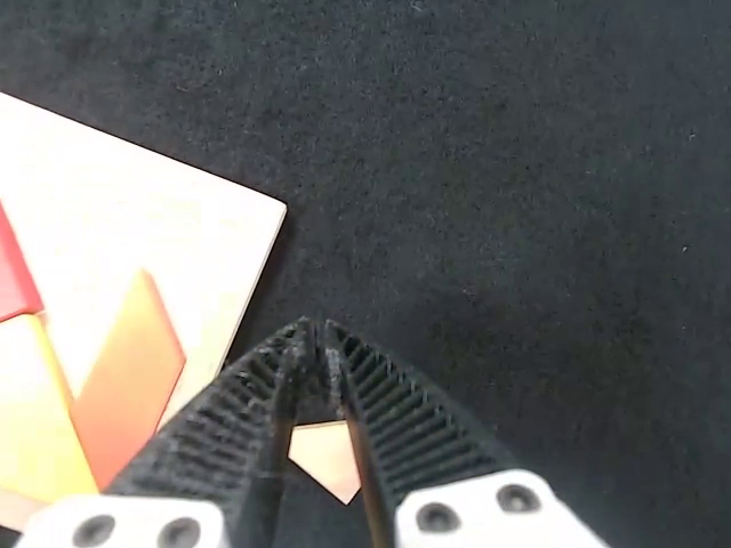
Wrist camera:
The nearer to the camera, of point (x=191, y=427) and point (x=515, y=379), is point (x=191, y=427).
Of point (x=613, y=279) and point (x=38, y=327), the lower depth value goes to point (x=38, y=327).
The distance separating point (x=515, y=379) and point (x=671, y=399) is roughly 6.0 cm.
